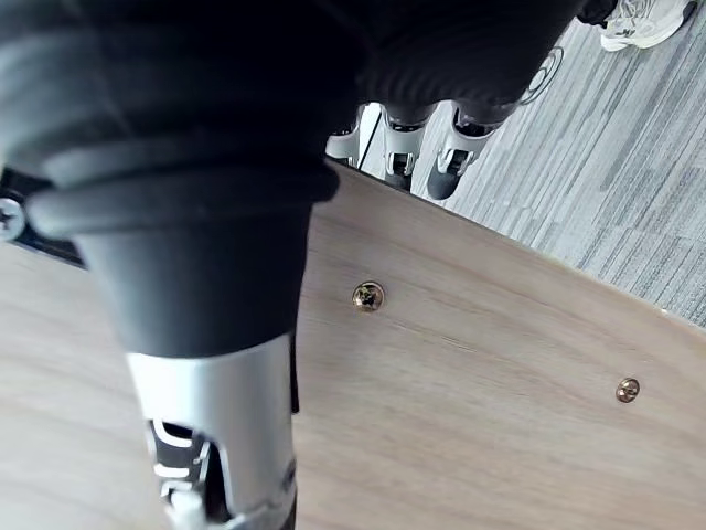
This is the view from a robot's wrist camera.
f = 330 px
Tell me how far it is between point (455,309) and point (121,391). In metres, please. No need to be exact.
=> 0.12 m
Depth of point (503,502) from the viewer in metres? No need to be exact.
=> 0.15 m
More than 0.08 m between the camera and point (609,296)?
=> Yes
What's the 3D distance point (338,487) to point (115,186) in metres? No need to be exact.
=> 0.13 m
camera distance: point (338,487) less than point (115,186)?
=> No
What's the spatial distance between point (609,296) and point (96,466) in metres? No need to be exact.
=> 0.21 m
What's the range from the camera to point (96,466) in metres? No need to be exact.
=> 0.12 m
